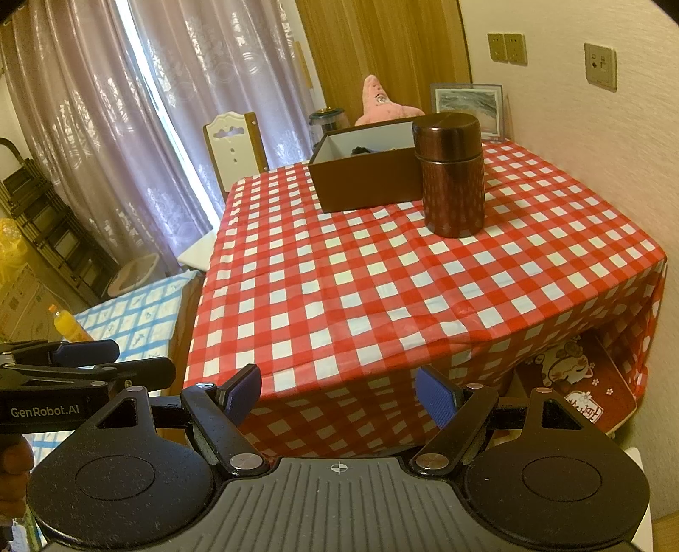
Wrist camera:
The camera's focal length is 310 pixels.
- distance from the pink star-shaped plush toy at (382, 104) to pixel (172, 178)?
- Around 145.6 centimeters, point to point.
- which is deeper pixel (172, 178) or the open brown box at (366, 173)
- Pixel (172, 178), I'd say.
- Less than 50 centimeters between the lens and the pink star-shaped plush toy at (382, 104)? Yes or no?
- no
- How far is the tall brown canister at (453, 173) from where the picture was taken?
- The depth is 43.5 centimeters.
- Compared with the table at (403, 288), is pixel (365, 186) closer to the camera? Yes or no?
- no
